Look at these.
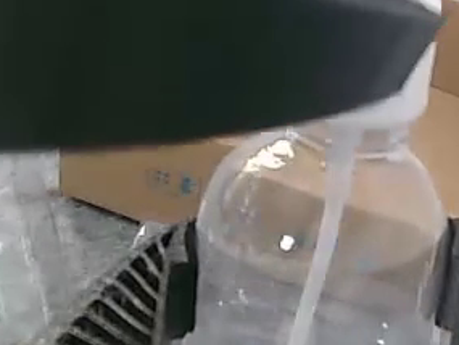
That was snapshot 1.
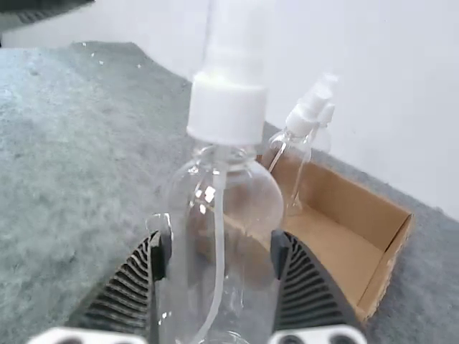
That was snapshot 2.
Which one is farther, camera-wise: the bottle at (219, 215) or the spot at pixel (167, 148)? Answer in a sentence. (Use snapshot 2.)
The spot at pixel (167, 148) is farther.
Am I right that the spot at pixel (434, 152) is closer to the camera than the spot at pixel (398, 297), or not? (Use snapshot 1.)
no
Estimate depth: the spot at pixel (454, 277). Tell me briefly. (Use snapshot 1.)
Somewhere near 11.9 cm.
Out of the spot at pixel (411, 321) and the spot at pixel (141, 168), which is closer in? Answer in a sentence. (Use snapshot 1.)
The spot at pixel (411, 321) is closer.
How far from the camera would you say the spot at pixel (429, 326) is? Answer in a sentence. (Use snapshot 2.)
Its depth is about 27.2 cm.
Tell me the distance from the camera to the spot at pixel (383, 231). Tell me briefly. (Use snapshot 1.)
Somewhere near 12.3 cm.
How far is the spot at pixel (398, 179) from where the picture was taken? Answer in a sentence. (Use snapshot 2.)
I'd estimate 45.9 cm.
